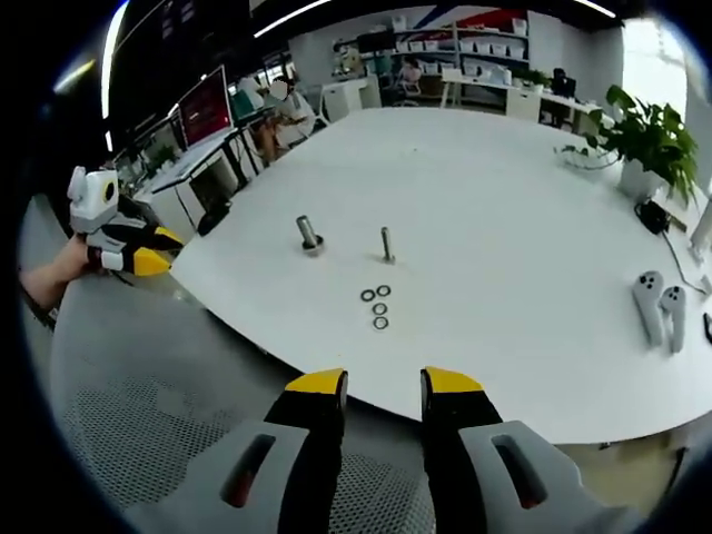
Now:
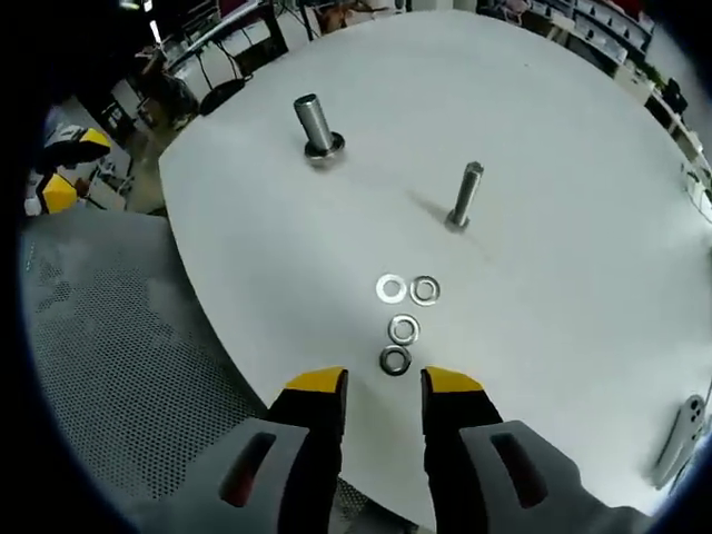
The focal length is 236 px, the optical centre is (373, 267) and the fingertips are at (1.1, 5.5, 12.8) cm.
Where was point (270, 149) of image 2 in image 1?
[276, 252]
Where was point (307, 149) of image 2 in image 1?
[304, 246]
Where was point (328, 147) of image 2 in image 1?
[315, 243]
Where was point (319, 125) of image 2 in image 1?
[309, 231]
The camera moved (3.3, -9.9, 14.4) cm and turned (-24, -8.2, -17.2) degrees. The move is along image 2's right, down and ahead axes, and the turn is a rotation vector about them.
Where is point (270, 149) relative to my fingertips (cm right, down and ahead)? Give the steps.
Same point in image 1: (276, 252)
Lens distortion: too large to triangulate
Estimated depth ≈ 21.7 cm
Right of the camera ≈ -11.2 cm
Down from the camera ≈ -12.9 cm
From the fingertips = (right, down, depth) - fingertips = (-11.2, -12.9, 21.7) - (1.1, 5.5, 12.8) = (-12.3, -18.4, 8.9) cm
Would the fingertips close on that exact spot? no
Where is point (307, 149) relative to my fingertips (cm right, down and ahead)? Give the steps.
Same point in image 1: (304, 246)
Lens distortion: too large to triangulate
Estimated depth ≈ 18.0 cm
Right of the camera ≈ -5.7 cm
Down from the camera ≈ -10.2 cm
From the fingertips = (right, down, depth) - fingertips = (-5.7, -10.2, 18.0) - (1.1, 5.5, 12.8) = (-6.8, -15.7, 5.2) cm
Would the fingertips close on that exact spot? no
